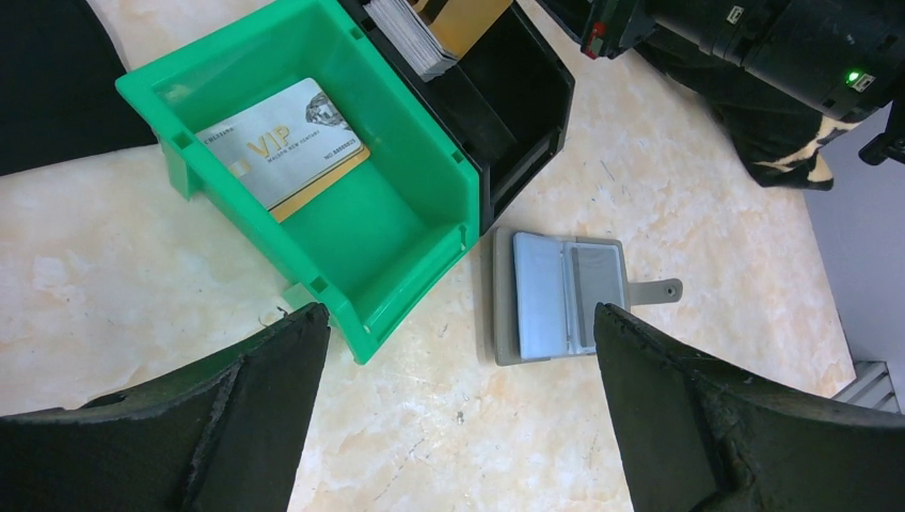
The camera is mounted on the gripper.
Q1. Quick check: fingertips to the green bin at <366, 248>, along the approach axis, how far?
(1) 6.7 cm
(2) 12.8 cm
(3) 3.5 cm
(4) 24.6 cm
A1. (2)

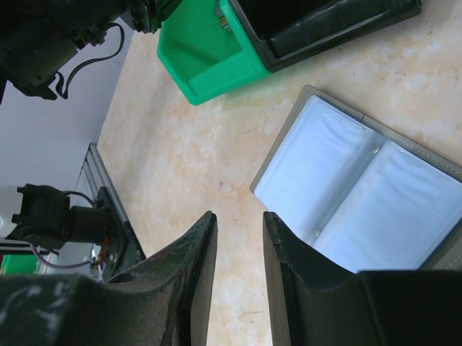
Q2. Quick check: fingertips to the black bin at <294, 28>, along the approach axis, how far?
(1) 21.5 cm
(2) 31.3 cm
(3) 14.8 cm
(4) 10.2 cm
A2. (3)

